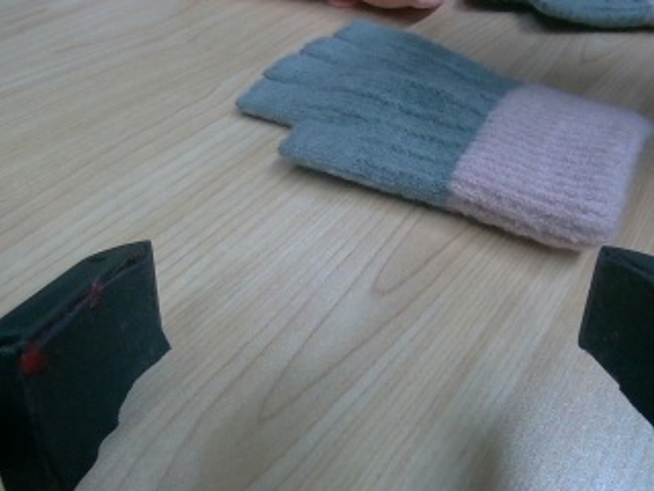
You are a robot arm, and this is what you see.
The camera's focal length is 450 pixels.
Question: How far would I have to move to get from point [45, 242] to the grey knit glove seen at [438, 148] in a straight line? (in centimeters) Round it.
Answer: 14 cm

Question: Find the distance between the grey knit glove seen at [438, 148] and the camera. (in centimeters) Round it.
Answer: 16 cm

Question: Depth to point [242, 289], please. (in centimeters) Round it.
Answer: 14 cm

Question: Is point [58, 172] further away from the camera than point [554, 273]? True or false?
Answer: True

